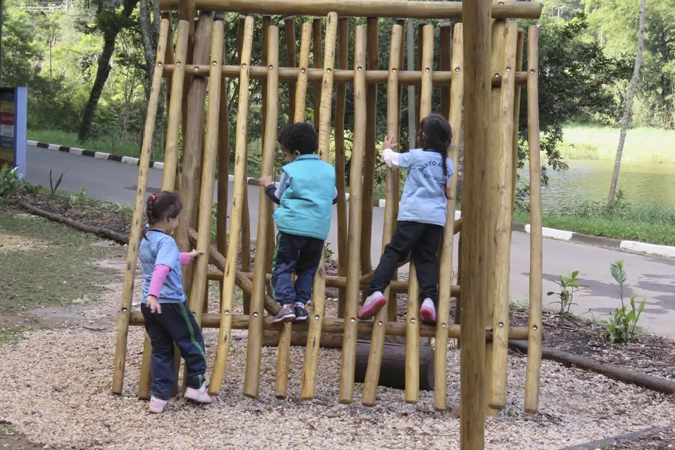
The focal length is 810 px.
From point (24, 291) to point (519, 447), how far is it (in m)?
4.69

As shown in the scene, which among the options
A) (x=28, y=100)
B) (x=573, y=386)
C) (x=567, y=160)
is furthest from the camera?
(x=567, y=160)

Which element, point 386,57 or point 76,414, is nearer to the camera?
point 76,414

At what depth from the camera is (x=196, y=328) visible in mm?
4406

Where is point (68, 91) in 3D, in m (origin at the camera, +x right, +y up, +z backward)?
(-9.78, 4.86, -29.47)

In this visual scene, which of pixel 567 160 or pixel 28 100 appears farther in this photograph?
pixel 567 160

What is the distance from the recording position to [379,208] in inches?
561

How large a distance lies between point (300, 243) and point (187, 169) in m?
0.82

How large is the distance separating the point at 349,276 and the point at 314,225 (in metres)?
0.35

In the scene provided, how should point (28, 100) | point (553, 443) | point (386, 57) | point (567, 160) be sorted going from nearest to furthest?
point (553, 443)
point (386, 57)
point (28, 100)
point (567, 160)

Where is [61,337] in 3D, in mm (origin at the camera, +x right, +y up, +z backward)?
(-1934, -788, -5676)

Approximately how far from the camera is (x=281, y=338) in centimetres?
455

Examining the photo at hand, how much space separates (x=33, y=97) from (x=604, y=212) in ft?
69.3

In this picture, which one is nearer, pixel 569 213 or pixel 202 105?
pixel 202 105

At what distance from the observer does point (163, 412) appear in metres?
4.33

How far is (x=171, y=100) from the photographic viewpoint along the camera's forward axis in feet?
15.6

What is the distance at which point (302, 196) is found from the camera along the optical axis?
4.52 metres

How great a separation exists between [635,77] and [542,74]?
6.79ft

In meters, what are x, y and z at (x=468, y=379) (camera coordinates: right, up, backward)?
(0.39, -0.46, -2.39)

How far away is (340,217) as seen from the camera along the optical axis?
19.3ft

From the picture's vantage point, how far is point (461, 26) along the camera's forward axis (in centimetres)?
483

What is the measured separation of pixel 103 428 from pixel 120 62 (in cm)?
1923

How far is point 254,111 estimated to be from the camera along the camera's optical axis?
18.9 metres
